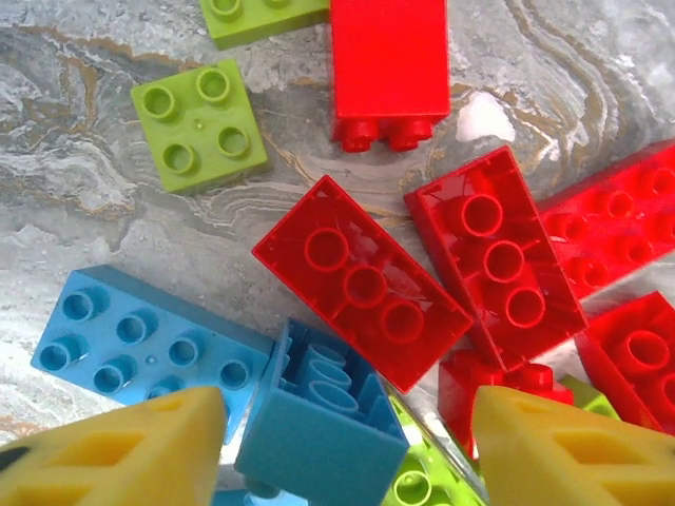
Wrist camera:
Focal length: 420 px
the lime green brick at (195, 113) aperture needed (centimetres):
3.1
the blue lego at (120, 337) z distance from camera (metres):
0.122
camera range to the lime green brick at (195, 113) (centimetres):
11.9
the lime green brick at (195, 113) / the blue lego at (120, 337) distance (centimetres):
7.0
